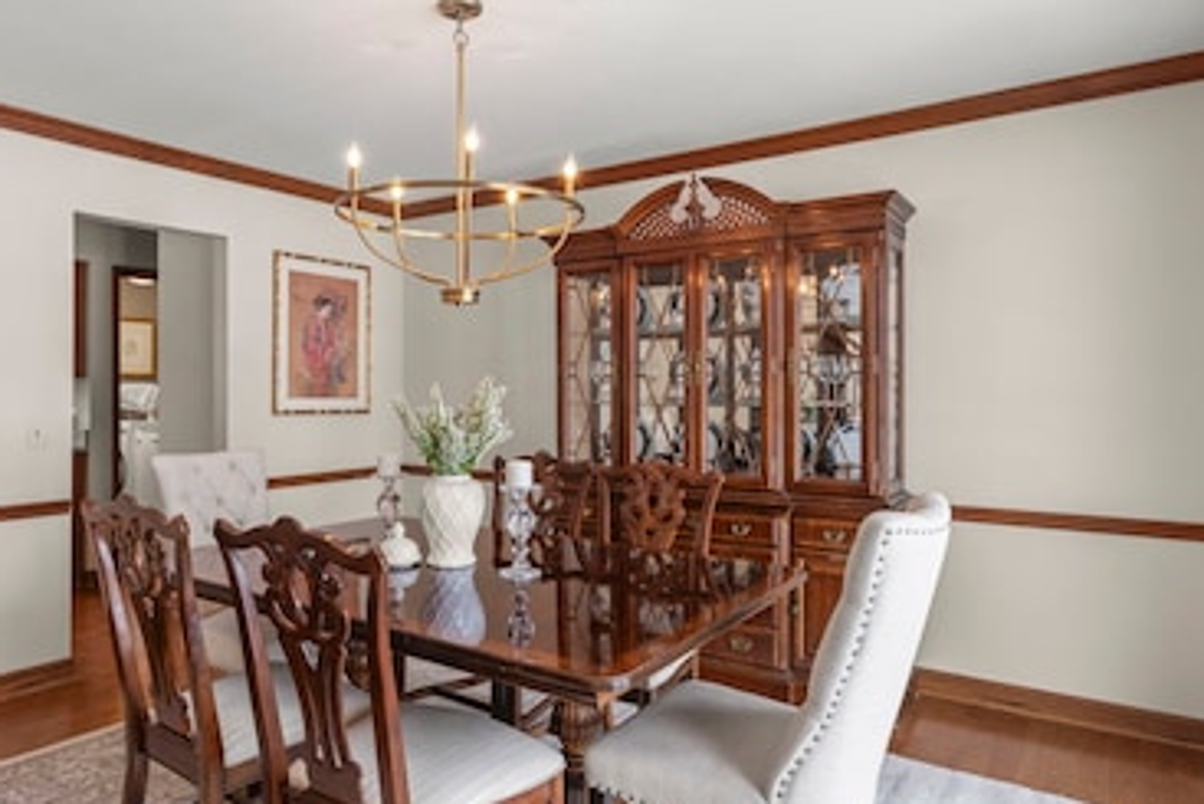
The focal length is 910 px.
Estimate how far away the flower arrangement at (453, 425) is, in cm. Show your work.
Opposite edges: (400, 425), (510, 426)
True span ≈ 31.8 cm
Span in the image = √((510 - 400)² + (426 - 425)²) = 110 px
Depth = focal length × true span / span in the image = 910 × 31.8 / 110 = 263.1 cm
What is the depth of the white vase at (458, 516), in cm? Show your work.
Opposite edges: (454, 474), (454, 569)
True span ≈ 27.7 cm
Span in the image = 569 - 474 = 95 px
Depth = focal length × true span / span in the image = 910 × 27.7 / 95 = 265.3 cm
